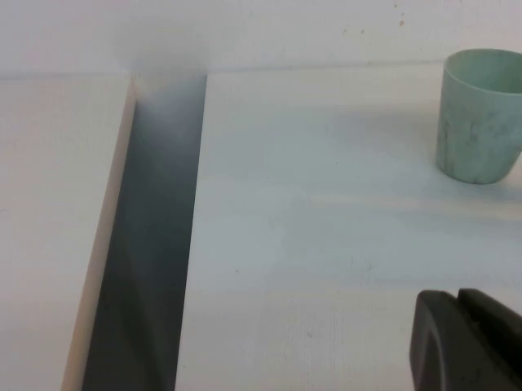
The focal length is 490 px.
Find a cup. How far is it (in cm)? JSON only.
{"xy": [479, 138], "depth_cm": 36.4}
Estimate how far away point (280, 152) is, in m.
0.445
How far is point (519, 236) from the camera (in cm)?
34.9
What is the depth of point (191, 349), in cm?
28.5
